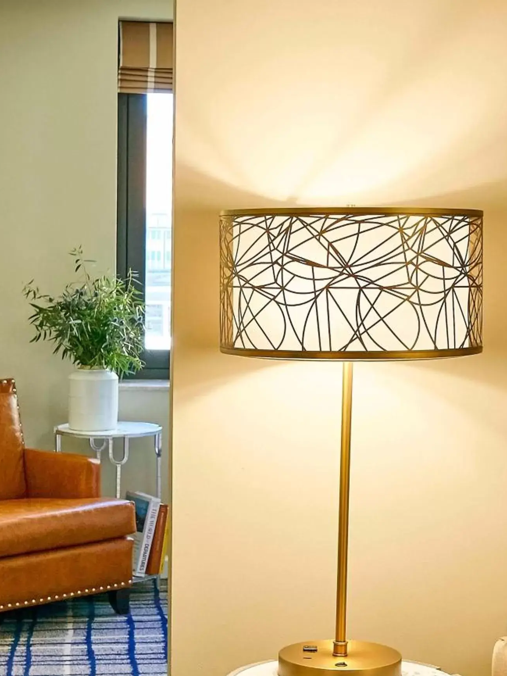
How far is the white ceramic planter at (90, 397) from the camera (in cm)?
516.4
